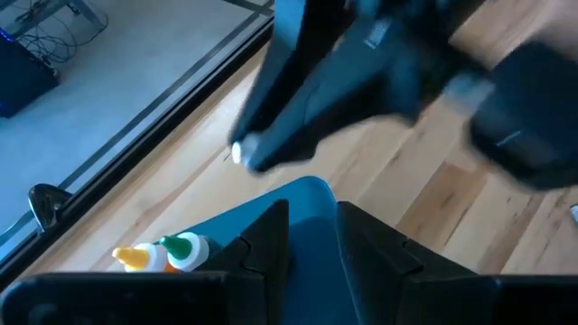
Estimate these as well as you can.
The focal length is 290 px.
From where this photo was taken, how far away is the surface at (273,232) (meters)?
0.077 m
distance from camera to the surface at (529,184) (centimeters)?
11.5 cm
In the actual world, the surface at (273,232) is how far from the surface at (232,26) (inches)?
93.9 in
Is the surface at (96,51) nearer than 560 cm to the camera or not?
Yes
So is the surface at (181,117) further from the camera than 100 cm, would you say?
No
